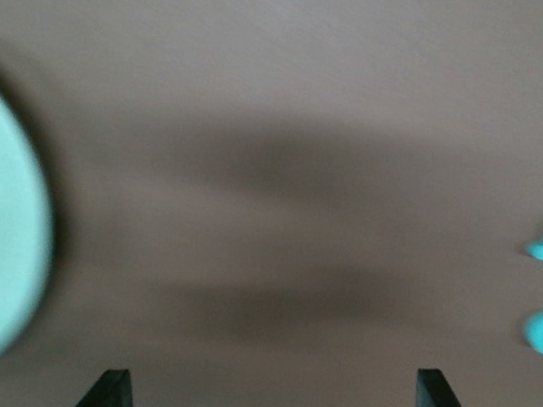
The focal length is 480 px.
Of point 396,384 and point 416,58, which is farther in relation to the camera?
point 396,384

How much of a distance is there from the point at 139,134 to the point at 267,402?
17.2 centimetres

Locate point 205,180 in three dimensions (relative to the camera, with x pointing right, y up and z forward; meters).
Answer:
(-0.034, 0.012, 0.257)

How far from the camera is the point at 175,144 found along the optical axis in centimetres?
25.3

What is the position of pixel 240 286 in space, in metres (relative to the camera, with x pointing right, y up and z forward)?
(-0.017, -0.046, 0.272)

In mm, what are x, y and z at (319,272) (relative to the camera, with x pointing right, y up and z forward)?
(27, -38, 268)

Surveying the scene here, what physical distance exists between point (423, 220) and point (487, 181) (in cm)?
4.0

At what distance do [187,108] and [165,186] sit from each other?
0.04 meters

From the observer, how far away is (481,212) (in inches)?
10.06

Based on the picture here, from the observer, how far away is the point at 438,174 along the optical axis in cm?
25.1

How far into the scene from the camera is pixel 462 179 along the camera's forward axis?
251mm

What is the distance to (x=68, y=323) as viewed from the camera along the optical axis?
11.02 inches

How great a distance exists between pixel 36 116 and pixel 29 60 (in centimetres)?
2.7

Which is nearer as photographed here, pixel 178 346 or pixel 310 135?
pixel 310 135

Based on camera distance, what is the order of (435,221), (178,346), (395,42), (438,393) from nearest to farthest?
(438,393), (395,42), (435,221), (178,346)

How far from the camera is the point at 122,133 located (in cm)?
25.3

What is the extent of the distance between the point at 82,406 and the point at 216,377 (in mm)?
166

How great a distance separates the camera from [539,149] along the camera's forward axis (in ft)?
0.81

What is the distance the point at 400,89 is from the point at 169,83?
11.7 centimetres

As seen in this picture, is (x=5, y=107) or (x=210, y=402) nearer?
(x=5, y=107)

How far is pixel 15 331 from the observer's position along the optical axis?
0.880 ft

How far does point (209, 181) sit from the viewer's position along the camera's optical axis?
10.14 inches

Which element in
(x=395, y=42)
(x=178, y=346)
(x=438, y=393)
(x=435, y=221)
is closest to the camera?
(x=438, y=393)
